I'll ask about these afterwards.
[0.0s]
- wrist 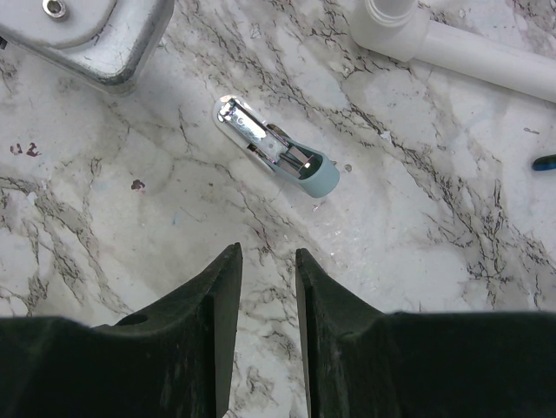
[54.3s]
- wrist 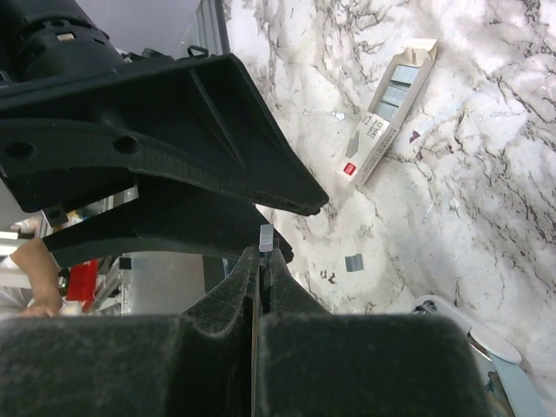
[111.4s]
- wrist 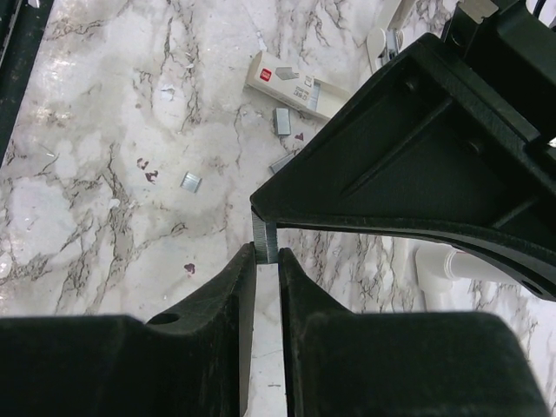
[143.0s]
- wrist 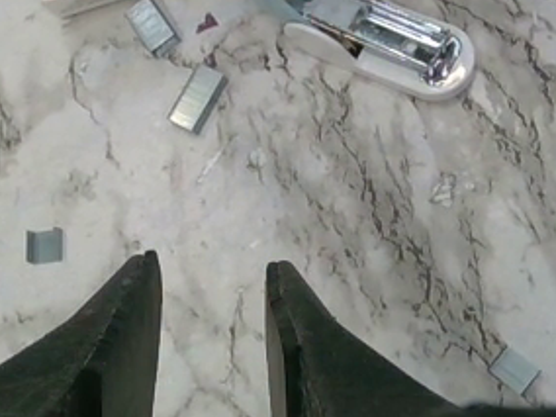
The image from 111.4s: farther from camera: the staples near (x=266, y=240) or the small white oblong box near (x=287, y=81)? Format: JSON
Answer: {"value": "small white oblong box"}
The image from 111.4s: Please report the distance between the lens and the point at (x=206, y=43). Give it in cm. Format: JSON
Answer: {"value_cm": 28.2}
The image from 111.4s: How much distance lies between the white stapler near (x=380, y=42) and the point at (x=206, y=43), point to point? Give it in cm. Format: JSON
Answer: {"value_cm": 17.7}
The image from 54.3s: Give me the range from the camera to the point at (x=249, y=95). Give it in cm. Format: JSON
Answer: {"value_cm": 15.3}
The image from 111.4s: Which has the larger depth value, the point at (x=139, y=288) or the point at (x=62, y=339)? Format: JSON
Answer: {"value": "point at (x=139, y=288)"}
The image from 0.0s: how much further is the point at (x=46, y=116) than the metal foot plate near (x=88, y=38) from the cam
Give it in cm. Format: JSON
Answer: {"value_cm": 15.4}
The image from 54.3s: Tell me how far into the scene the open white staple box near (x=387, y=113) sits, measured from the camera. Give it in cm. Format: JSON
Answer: {"value_cm": 26.8}
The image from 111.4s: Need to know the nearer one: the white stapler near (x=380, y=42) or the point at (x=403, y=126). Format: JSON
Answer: {"value": "point at (x=403, y=126)"}
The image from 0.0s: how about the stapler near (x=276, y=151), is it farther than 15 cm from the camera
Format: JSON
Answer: {"value": true}
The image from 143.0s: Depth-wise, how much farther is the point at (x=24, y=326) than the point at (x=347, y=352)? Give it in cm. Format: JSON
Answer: {"value_cm": 20.1}
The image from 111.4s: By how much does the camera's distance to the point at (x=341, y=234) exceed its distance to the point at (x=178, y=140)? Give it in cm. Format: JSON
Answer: {"value_cm": 6.4}
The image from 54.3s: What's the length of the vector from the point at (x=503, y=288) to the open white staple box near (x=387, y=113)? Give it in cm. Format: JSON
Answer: {"value_cm": 14.9}
